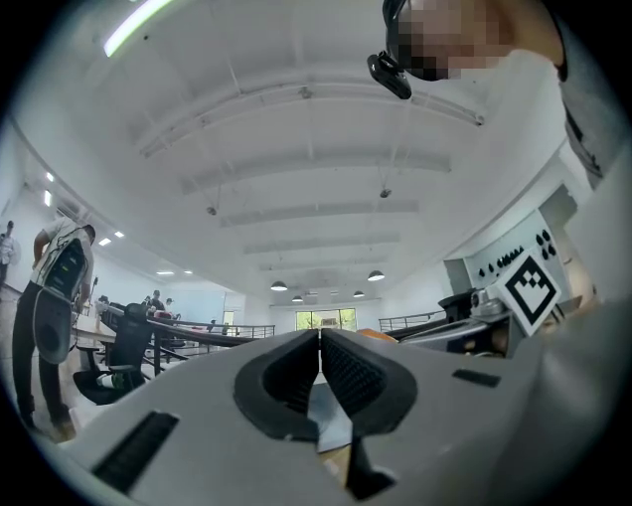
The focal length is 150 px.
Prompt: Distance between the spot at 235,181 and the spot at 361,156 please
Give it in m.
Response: 2.45

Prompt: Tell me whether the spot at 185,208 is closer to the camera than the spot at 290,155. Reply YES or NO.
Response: NO

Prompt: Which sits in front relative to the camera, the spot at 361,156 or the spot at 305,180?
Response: spot at 361,156

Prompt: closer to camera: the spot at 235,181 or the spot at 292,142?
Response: spot at 292,142

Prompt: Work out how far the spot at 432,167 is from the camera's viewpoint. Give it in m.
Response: 2.36

